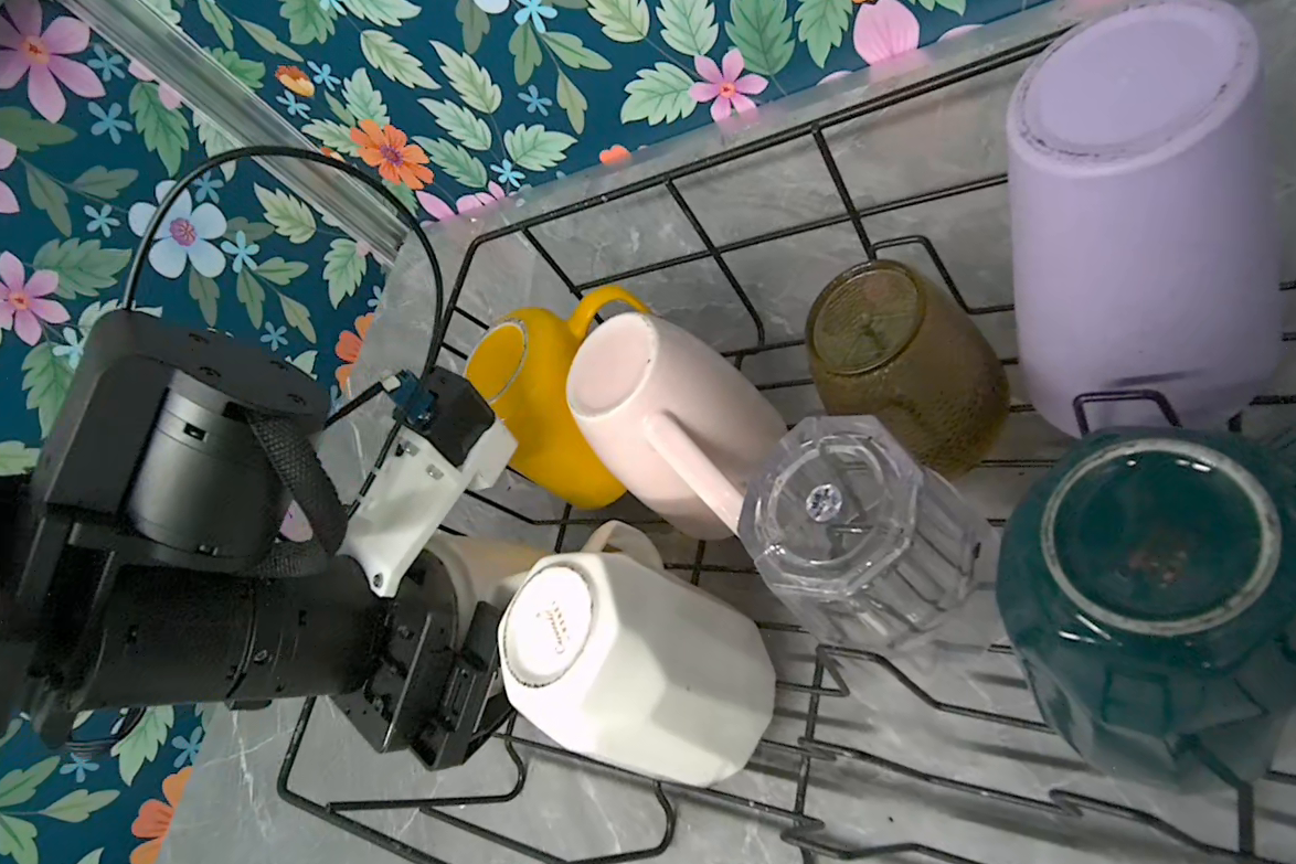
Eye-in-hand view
**Longest visible extent of the white mug @ (639, 672)?
A: 12.0 cm B: 21.3 cm**
A

**In the actual world, the yellow mug @ (522, 360) is how far from the white mug @ (639, 672)?
A: 17.9 cm B: 8.9 cm**
A

**How much is the width of the white mug @ (639, 672)?
A: 11.5 cm B: 7.8 cm C: 17.0 cm**
B

**Guess how far the lilac tumbler is from the lens.
A: 22.8 cm B: 16.1 cm C: 11.3 cm D: 32.3 cm**
A

**Distance from the teal mug @ (1169, 599) to the pale pink mug @ (677, 419)?
A: 19.1 cm B: 31.6 cm C: 52.3 cm**
A

**Could you figure out which of the white mug @ (639, 672) and the pale pink mug @ (677, 419) is farther away?
A: the pale pink mug B: the white mug**
A

